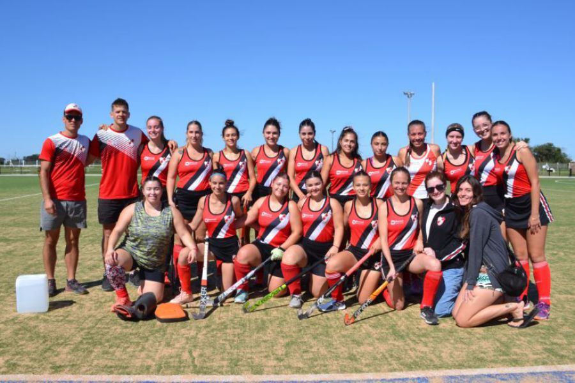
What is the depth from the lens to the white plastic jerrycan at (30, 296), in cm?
397.5
